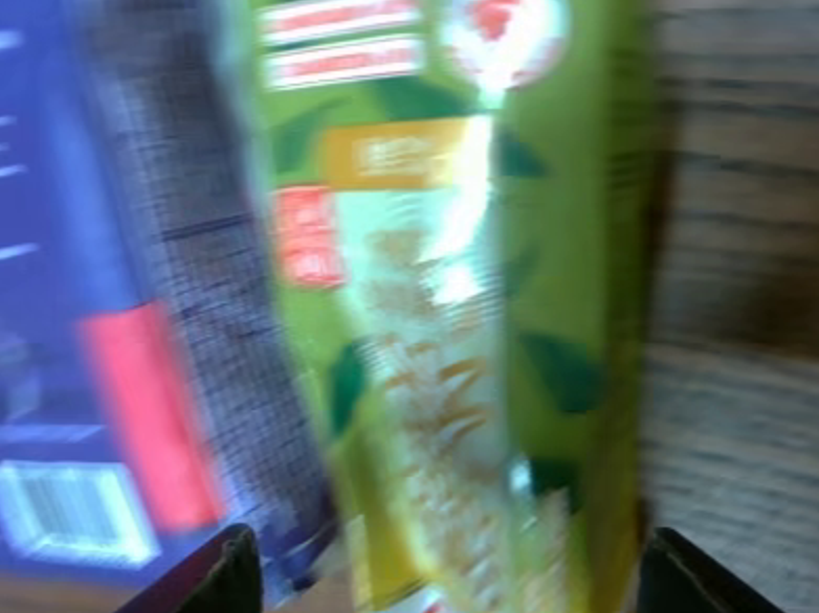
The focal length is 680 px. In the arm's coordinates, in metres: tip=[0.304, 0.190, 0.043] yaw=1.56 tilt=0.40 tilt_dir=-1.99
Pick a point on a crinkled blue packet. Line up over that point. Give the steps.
Crinkled blue packet: at (36, 367)
Where the gripper would land: (478, 512)
Error right in the image: about -0.074 m
Error up in the image: about 0.019 m
Image right, in the arm's axes = (cos(yaw), sin(yaw)) = (cos(1.56), sin(1.56)) = (0.011, 1.000)
Image up, in the arm's axes = (-sin(yaw), cos(yaw)) = (-1.000, 0.011)
Move = error right * image right + error up * image up = -0.074 * (0.011, 1.000) + 0.019 * (-1.000, 0.011) = (-0.020, -0.074) m
Goal = tip + move = (0.304, 0.190) + (-0.020, -0.074) = (0.284, 0.116) m
Distance to move = sqrt((-0.020)^2 + (-0.074)^2) = 0.077 m
Already lined up (within 0.02 m)? 0.077 >= 0.02, so no
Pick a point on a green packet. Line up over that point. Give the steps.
Green packet: at (436, 74)
Where the gripper would land: (478, 512)
Error right in the image: about -0.007 m
Error up in the image: about 0.066 m
Image right, in the arm's axes = (cos(yaw), sin(yaw)) = (cos(1.56), sin(1.56)) = (0.011, 1.000)
Image up, in the arm's axes = (-sin(yaw), cos(yaw)) = (-1.000, 0.011)
Move = error right * image right + error up * image up = -0.007 * (0.011, 1.000) + 0.066 * (-1.000, 0.011) = (-0.066, -0.006) m
Goal = tip + move = (0.304, 0.190) + (-0.066, -0.006) = (0.238, 0.184) m
Distance to move = sqrt((-0.066)^2 + (-0.006)^2) = 0.066 m
Already lined up (within 0.02 m)? 0.066 >= 0.02, so no
